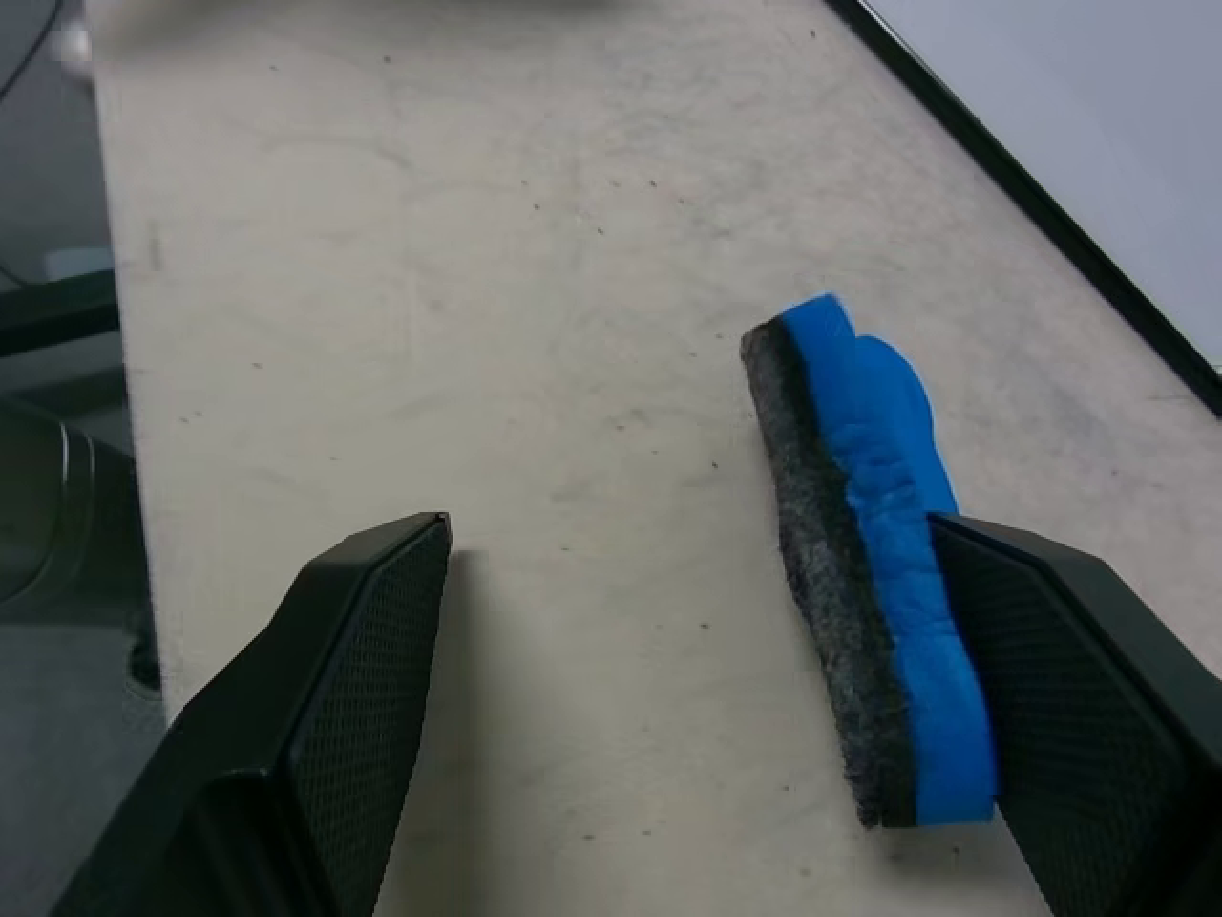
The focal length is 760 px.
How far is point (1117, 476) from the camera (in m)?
0.136
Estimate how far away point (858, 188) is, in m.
0.161
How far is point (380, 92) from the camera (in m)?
0.153
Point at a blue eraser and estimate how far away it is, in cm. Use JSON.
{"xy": [888, 604], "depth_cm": 9.2}
